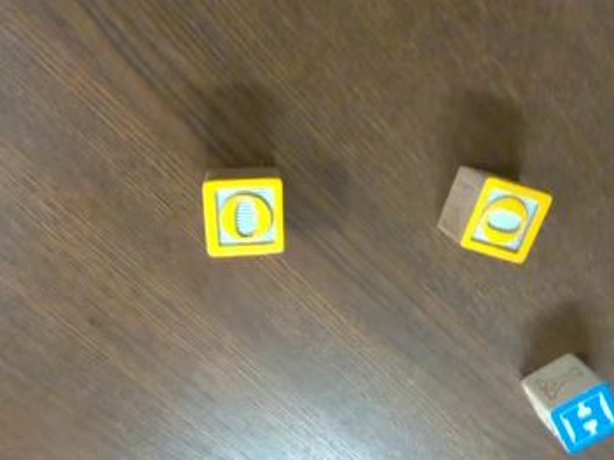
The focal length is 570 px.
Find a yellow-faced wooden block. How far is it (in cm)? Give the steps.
Position in the image: (245, 209)
Endpoints: (241, 169), (246, 254)
Apparent span = sqrt((246 - 241)**2 + (254 - 169)**2) = 85 px
Physical span ~ 3.3 cm
Distance from the camera = focal length * physical span / apparent span = 570 * 3.3 / 85 = 22.1 cm
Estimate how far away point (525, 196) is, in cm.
22.7
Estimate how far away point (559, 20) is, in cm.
23.3
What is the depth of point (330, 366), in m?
0.28
